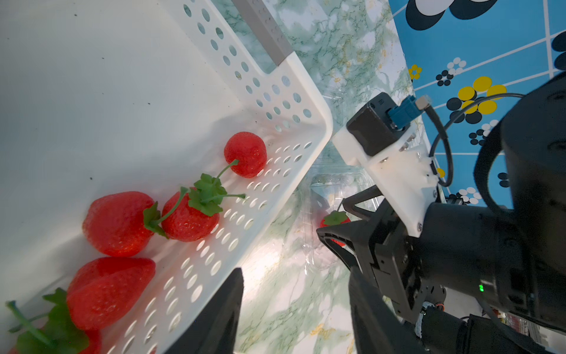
tool tip to the white basket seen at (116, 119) along axis	9 centimetres
end effector tip to the strawberry seen at (109, 284) distance	11 centimetres
L/R offset from the fingertips to the white basket	13 centimetres to the left
wrist frame vert delta from the tool axis to the white basket	5 centimetres up
